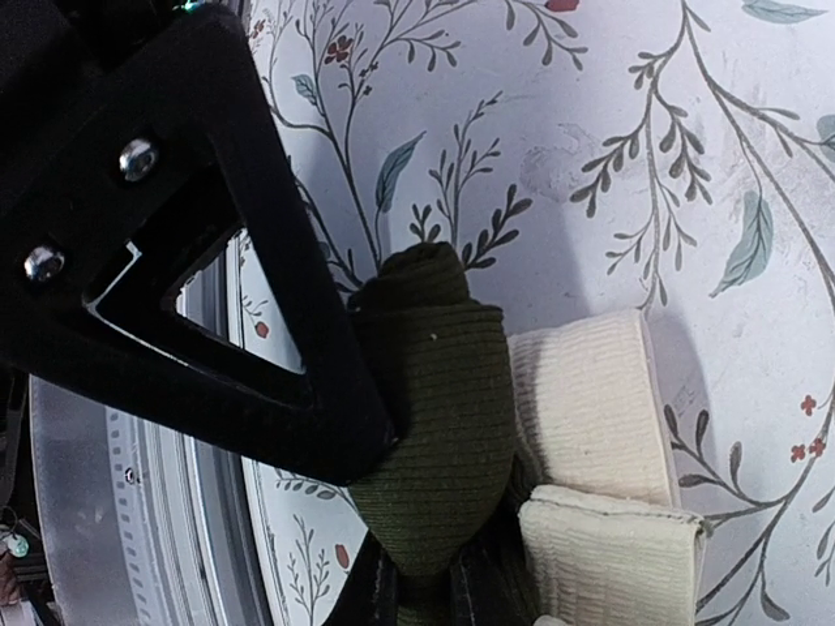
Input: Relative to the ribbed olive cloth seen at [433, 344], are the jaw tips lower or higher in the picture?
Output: lower
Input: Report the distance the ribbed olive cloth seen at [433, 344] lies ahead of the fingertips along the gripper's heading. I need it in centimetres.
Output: 0.6 cm
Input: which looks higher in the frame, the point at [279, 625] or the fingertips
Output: the fingertips
